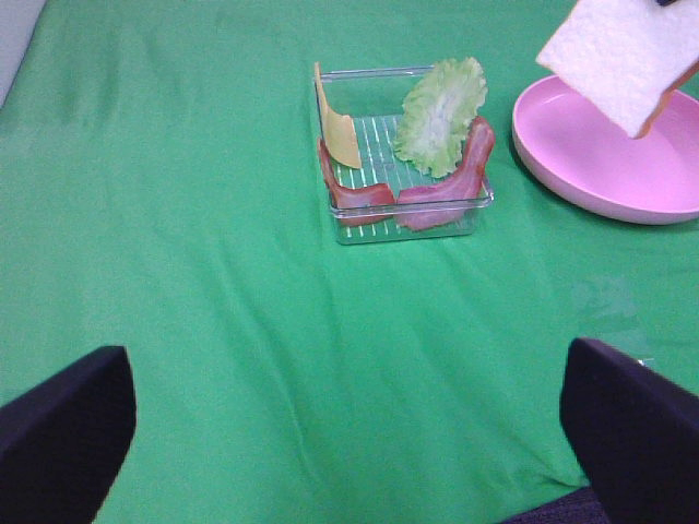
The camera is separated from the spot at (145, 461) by 0.347 metres.
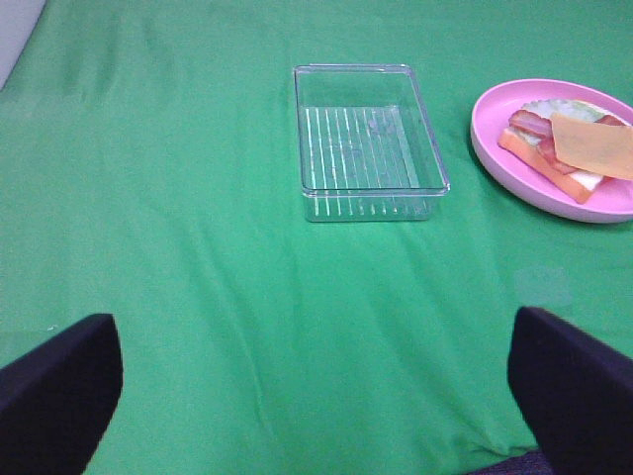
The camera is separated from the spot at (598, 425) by 0.089 metres.
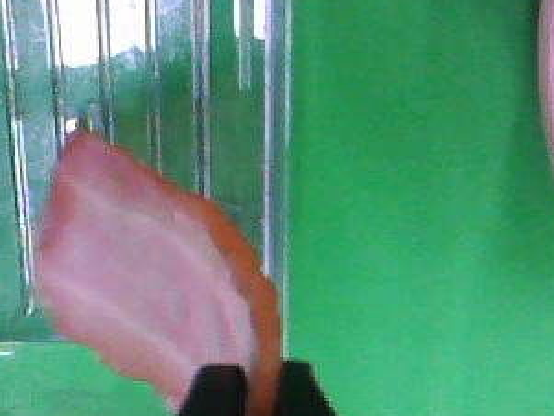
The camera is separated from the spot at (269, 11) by 0.207 metres.
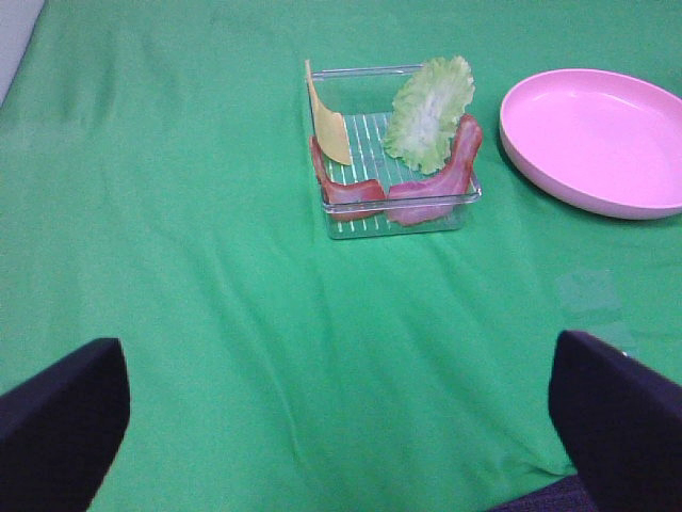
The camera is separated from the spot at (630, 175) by 0.512 metres.
